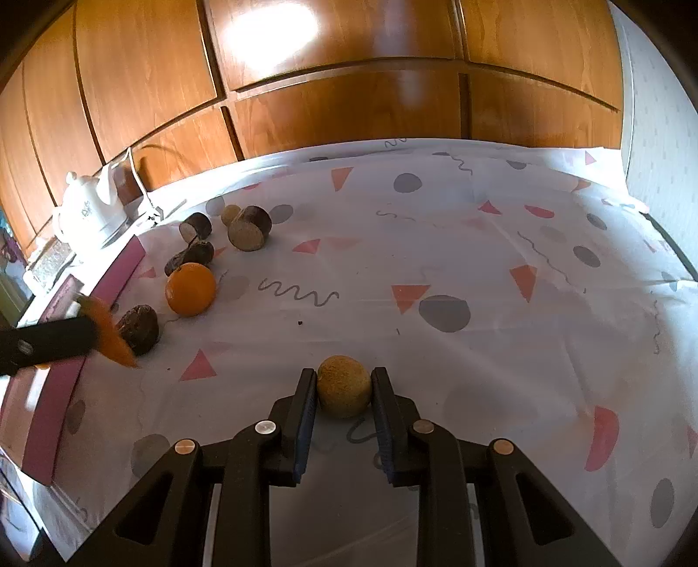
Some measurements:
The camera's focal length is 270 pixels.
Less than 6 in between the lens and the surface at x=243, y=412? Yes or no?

yes

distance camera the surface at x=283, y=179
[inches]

11.1 in

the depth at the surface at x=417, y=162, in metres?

0.258 m

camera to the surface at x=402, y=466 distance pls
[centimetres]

6.6 cm

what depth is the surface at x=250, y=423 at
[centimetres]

11.4 cm

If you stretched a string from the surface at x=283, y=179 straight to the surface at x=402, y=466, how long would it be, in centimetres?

29.9 cm

